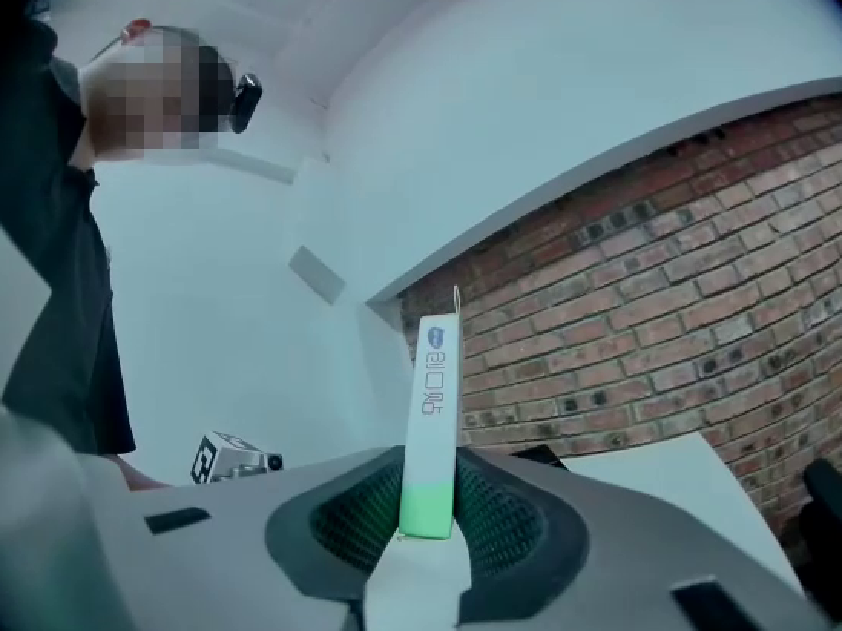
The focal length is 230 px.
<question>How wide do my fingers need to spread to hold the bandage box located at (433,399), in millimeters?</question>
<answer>23 mm</answer>
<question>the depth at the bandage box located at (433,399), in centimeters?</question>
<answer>11.0 cm</answer>
